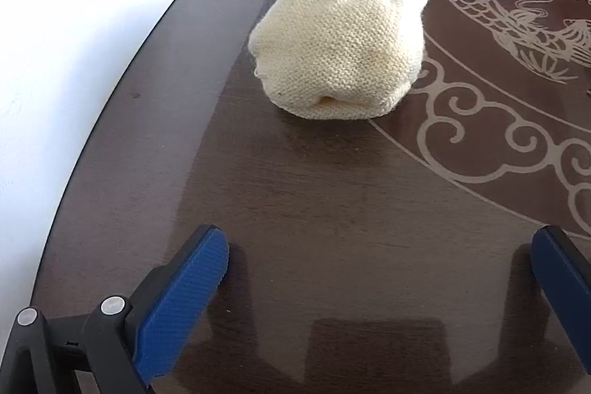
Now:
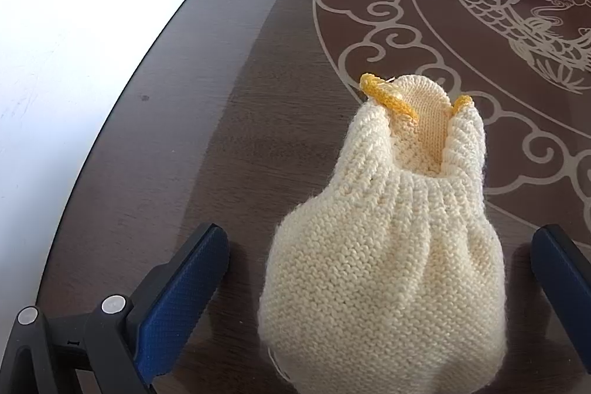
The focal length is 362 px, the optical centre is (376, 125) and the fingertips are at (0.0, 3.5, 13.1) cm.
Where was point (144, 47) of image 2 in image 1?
[135, 47]
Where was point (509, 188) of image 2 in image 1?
[491, 177]
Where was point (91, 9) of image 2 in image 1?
[84, 10]
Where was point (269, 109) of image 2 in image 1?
[256, 103]
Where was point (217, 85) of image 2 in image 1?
[207, 80]
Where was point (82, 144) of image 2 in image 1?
[75, 143]
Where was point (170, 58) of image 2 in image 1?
[160, 55]
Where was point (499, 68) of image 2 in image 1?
[483, 59]
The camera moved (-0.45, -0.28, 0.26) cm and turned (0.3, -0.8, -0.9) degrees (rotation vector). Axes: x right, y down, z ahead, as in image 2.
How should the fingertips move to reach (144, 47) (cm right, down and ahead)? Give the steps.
In image 1: (135, 47)
Lens distortion: too large to triangulate
Estimated depth ≈ 17.1 cm
Right of the camera ≈ -13.1 cm
Down from the camera ≈ -4.4 cm
Offset = (right, down, depth) − fingertips = (-13.1, -4.4, 17.1) − (0.0, 3.5, 13.1) = (-13.1, -7.9, 4.0) cm
Between the fingers? no
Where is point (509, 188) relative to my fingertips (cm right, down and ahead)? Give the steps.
In image 1: (491, 177)
Lens distortion: too large to triangulate
Estimated depth ≈ 12.8 cm
Right of the camera ≈ 5.0 cm
Down from the camera ≈ 2.4 cm
Offset = (right, down, depth) − fingertips = (5.0, 2.4, 12.8) − (0.0, 3.5, 13.1) = (5.0, -1.1, -0.3) cm
Between the fingers? no
